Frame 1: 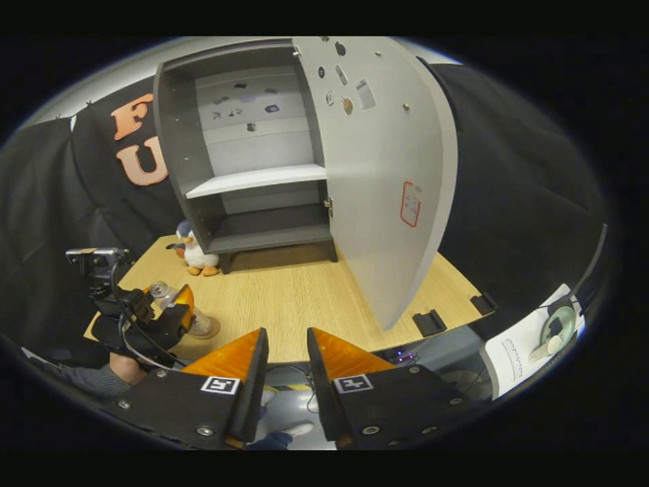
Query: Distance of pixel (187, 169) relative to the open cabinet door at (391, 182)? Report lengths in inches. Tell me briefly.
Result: approx 23.1in
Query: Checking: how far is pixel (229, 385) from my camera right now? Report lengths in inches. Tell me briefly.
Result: Approximately 2.5in.
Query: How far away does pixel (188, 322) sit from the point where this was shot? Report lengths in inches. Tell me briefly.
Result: Approximately 11.2in.
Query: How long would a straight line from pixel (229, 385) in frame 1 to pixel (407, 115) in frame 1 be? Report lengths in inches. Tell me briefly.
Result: Estimated: 9.7in.
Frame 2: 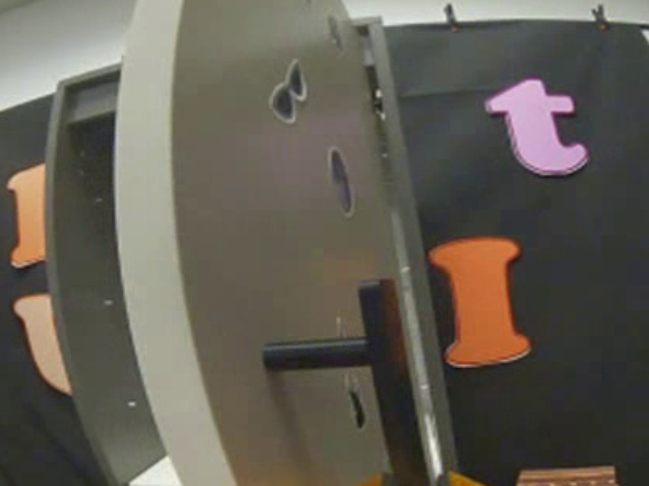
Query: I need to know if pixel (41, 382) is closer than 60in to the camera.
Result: yes
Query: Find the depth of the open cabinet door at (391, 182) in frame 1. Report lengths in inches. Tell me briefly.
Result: The open cabinet door at (391, 182) in frame 1 sits about 9.4in away.
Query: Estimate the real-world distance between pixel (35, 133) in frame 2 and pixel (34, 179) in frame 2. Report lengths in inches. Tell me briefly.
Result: Just about 5.0in.
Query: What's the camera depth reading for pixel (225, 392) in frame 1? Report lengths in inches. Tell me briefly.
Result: About 2.2in.
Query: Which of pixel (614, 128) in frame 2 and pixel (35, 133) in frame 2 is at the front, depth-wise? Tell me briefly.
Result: The nearer one is pixel (614, 128) in frame 2.
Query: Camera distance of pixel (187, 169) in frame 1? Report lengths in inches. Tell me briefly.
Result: The camera is 20.3in from pixel (187, 169) in frame 1.
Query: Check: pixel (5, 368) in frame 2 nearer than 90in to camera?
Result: yes
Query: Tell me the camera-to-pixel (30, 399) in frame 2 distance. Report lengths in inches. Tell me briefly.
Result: The depth is 35.4in.
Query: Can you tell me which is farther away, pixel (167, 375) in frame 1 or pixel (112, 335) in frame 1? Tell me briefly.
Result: Pixel (112, 335) in frame 1 lies farther out.
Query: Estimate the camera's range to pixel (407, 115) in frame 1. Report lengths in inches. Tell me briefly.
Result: Somewhere near 6.1in.
